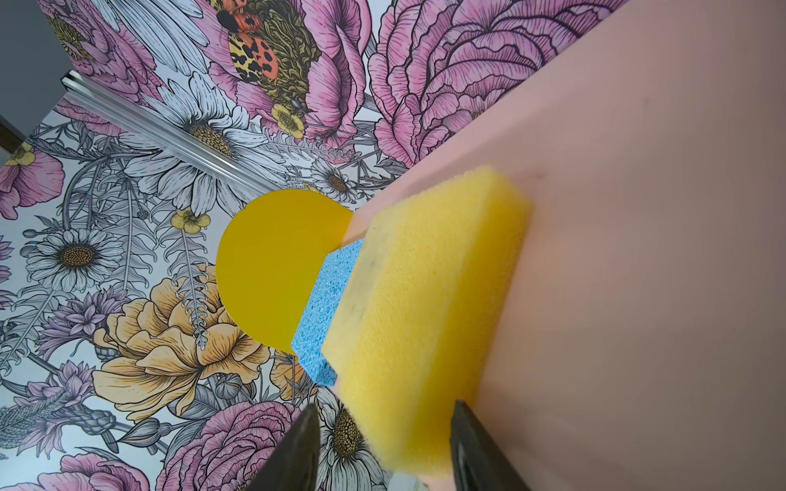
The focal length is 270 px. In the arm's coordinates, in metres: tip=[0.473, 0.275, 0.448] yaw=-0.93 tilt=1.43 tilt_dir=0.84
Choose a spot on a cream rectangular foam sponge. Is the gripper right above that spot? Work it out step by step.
Cream rectangular foam sponge: pixel (405, 348)
Where the gripper would land: (410, 426)
Gap right in the picture ≈ 0.005 m
Gap up in the picture ≈ 0.025 m
Picture right, in the arm's axes = (cos(yaw), sin(yaw)) = (cos(-0.93), sin(-0.93)) = (0.598, -0.802)
Picture up, in the arm's axes = (-sin(yaw), cos(yaw)) = (0.802, 0.598)
Move = gap right × picture right + gap up × picture up = 0.005 × (0.598, -0.802) + 0.025 × (0.802, 0.598) = (0.023, 0.011) m
Target = tip + move = (0.473, 0.275) + (0.023, 0.011) = (0.496, 0.286) m
Distance to move = √(0.023² + 0.011²) = 0.025 m
Lined up (within 0.02 m)? 0.025 ≥ 0.02, so no
